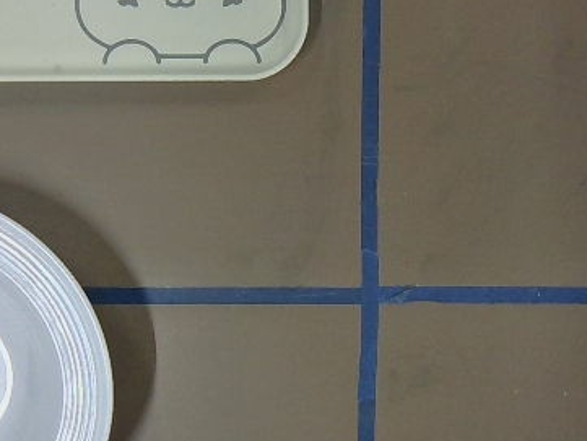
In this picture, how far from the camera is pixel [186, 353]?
44.4 cm
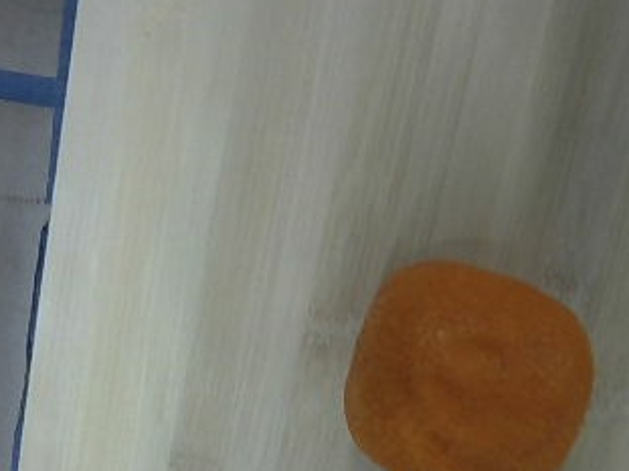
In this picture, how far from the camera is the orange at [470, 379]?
25.8 cm
